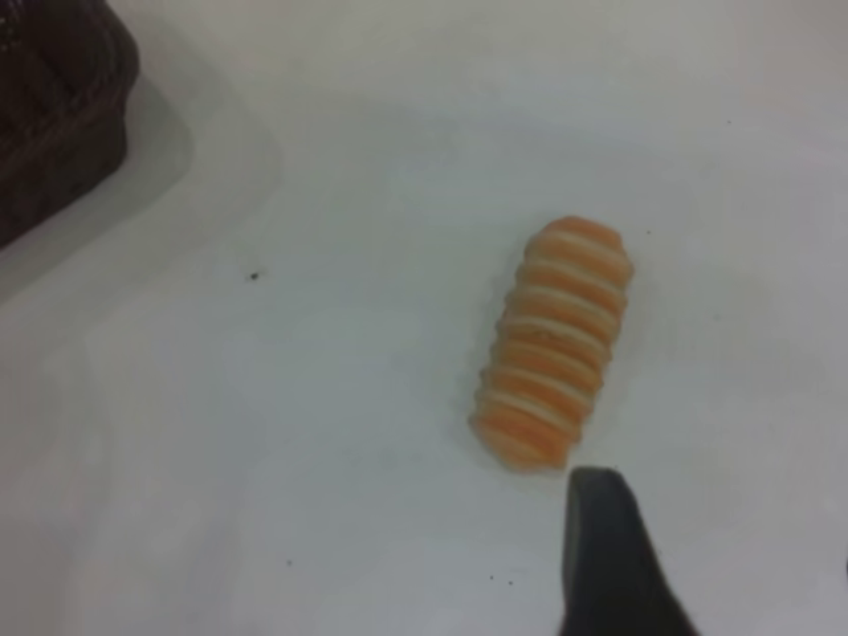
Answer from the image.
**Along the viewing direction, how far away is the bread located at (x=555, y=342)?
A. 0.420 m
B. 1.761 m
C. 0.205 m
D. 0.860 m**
A. 0.420 m

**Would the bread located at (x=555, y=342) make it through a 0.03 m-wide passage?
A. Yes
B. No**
B. No

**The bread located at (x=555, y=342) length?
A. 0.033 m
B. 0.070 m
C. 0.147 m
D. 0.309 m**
C. 0.147 m

